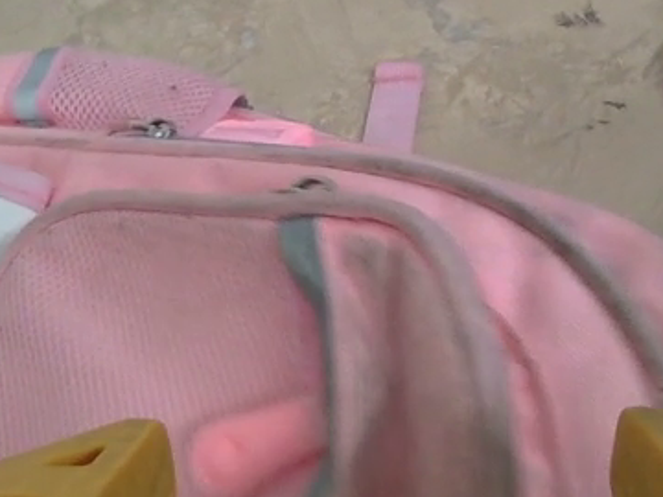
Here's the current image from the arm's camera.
What's the remaining forward stroke to the grey strip located at 26,96?

8.0 inches

how much do we shift the wrist sideways to center the fingers on the grey strip located at 26,96

5.7 inches left

